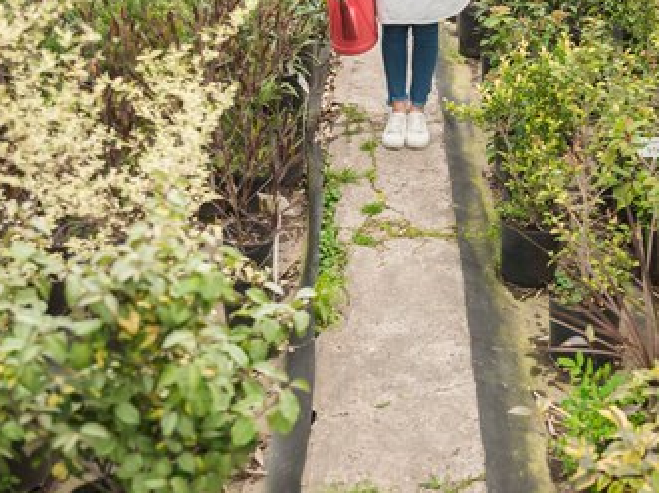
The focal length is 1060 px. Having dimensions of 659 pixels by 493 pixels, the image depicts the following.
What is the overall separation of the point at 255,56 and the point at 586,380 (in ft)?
6.29

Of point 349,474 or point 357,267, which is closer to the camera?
point 349,474

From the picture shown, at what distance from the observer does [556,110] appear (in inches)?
147

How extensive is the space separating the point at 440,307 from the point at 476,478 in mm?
884

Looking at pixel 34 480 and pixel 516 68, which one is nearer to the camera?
pixel 34 480

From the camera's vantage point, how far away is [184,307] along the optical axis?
215cm

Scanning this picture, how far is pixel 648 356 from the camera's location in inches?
120

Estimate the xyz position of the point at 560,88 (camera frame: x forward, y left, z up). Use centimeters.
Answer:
(367, -82, 56)

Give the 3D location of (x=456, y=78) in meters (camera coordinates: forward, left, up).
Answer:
(5.66, -0.69, 0.91)

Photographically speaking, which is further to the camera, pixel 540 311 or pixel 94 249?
pixel 540 311

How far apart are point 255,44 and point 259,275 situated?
1.75 meters

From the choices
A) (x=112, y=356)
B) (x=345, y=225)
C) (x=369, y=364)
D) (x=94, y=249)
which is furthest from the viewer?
(x=345, y=225)

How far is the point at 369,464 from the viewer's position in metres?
3.07

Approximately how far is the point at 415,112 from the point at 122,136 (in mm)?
1431

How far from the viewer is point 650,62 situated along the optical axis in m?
4.12

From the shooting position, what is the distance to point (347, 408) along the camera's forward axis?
10.9 feet

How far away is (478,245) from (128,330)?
2.18m

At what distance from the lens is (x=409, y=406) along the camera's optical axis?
10.8ft

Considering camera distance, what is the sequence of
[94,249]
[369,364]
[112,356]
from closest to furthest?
[112,356] → [94,249] → [369,364]

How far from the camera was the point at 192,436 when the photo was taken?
2168 millimetres

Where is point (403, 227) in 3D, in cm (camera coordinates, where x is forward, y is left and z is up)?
(421, -30, 8)

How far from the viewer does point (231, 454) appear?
2276 millimetres

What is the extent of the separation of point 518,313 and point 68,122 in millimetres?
1762
